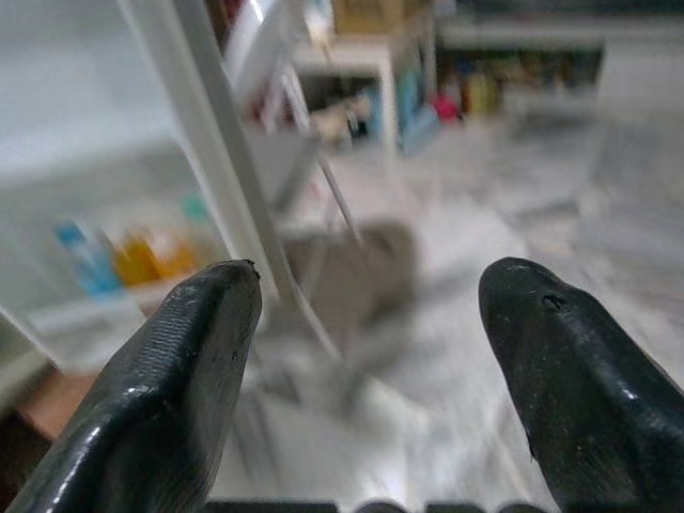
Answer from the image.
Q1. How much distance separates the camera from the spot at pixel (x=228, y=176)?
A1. 58 cm.

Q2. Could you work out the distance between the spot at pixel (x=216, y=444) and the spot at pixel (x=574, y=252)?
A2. 121 cm.

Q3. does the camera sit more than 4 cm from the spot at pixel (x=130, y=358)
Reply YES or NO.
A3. YES.

